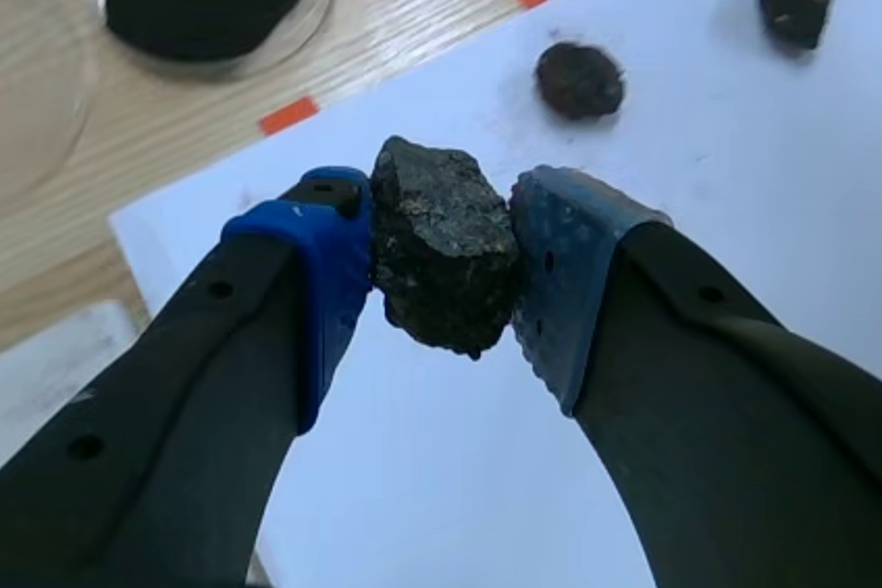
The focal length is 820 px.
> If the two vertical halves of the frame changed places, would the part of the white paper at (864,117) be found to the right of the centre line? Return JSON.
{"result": "no"}
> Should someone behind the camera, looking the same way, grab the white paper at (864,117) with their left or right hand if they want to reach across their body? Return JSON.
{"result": "left"}
